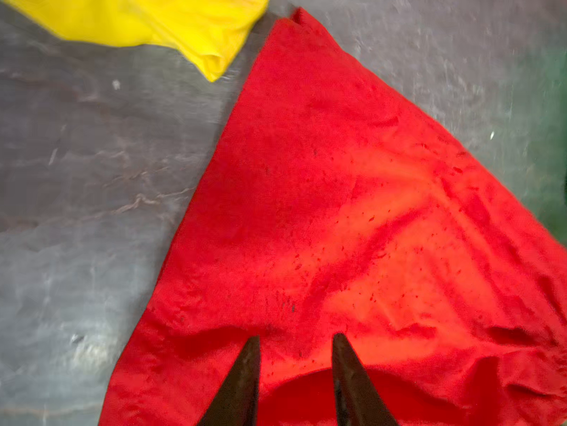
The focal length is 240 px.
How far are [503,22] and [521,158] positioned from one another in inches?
7.10

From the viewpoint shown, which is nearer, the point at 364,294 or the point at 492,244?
the point at 364,294

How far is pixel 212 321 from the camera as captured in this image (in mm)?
175

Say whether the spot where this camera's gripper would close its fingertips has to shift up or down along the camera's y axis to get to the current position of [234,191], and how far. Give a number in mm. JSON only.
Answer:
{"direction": "up", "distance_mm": 66}

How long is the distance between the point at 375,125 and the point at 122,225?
22.3 centimetres

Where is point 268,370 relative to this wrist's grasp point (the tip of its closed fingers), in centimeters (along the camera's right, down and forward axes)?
(-1.6, 6.4, 9.3)

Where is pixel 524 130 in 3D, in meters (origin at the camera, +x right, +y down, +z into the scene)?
(0.357, -0.114, 0.332)

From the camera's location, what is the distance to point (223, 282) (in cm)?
18.3

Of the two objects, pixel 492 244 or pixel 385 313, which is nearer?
pixel 385 313

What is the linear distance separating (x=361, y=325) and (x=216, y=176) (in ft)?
0.588

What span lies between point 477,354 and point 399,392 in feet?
0.371

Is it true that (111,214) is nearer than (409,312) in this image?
Yes

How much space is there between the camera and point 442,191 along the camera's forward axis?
0.843 ft

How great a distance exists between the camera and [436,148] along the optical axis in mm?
251

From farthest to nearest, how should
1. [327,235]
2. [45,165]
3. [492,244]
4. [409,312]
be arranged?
1. [492,244]
2. [409,312]
3. [327,235]
4. [45,165]

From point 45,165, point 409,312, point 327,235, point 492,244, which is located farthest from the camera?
point 492,244

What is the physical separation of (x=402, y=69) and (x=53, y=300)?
0.349 meters

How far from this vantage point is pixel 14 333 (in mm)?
150

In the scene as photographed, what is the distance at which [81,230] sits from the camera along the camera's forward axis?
16.0 cm

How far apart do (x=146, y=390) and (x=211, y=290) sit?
0.063 m

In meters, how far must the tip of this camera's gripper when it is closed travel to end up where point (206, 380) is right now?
0.100

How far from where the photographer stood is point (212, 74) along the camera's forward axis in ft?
0.580

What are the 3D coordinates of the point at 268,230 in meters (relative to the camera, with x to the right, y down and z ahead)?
(-0.012, 0.013, 0.197)

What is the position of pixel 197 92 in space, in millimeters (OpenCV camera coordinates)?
(-64, -85, 184)

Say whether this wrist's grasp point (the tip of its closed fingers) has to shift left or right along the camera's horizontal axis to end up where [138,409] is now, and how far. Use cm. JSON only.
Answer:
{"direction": "left", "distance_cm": 9.2}

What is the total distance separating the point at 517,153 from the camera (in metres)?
0.324

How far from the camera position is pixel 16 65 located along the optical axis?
150 mm
